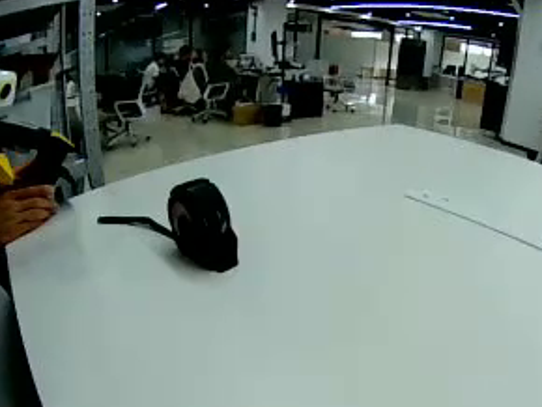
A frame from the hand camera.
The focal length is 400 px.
what is the distance from camera to pixel (x=337, y=96) minus the distance to pixel (x=99, y=308)
Answer in a sentence.
=> Pixel (x=337, y=96) is farther from the camera than pixel (x=99, y=308) by 17.2ft.
Estimate, in the real 3D scene, the distance from pixel (x=99, y=308) to pixel (x=455, y=79). Answer in a sentence.
=> Pixel (x=99, y=308) and pixel (x=455, y=79) sit about 21.4ft from each other.
Distance of pixel (x=455, y=79) from the lens? Answer in a sentence.
=> Looking through the camera, pixel (x=455, y=79) is about 18.7ft away.
Depth to pixel (x=292, y=0), please. Answer in a sentence.
=> From where the picture was taken, pixel (x=292, y=0) is about 21.3ft away.
